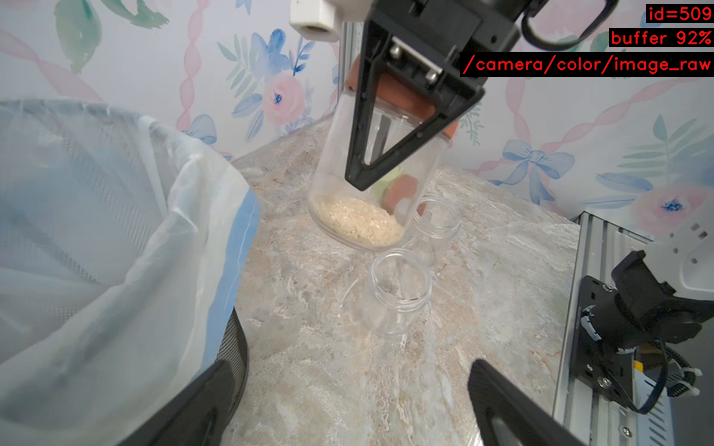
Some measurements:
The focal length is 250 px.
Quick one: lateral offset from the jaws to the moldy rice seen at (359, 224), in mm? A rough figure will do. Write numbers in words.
Right five millimetres

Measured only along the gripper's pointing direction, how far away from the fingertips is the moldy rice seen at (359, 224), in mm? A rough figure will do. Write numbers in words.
One hundred four millimetres

